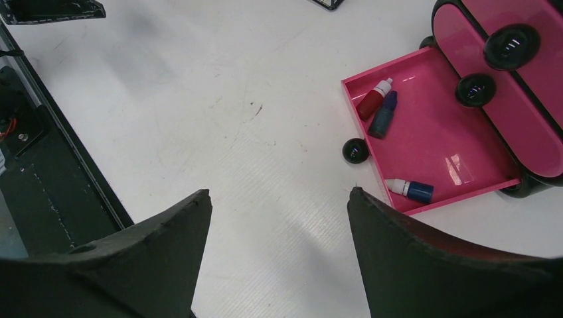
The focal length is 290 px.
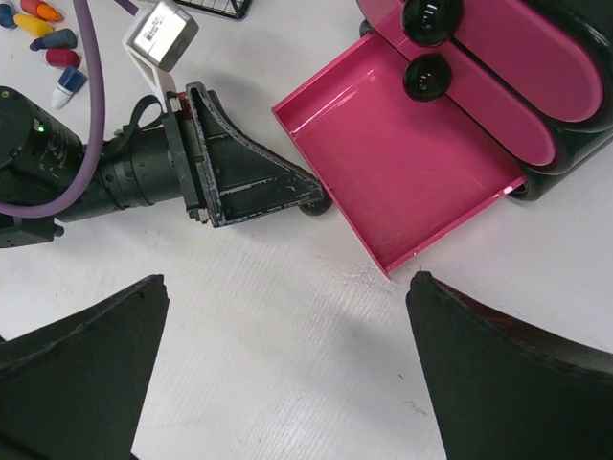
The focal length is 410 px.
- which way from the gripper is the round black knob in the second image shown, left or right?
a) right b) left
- a)
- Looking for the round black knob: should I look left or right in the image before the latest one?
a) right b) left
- a)
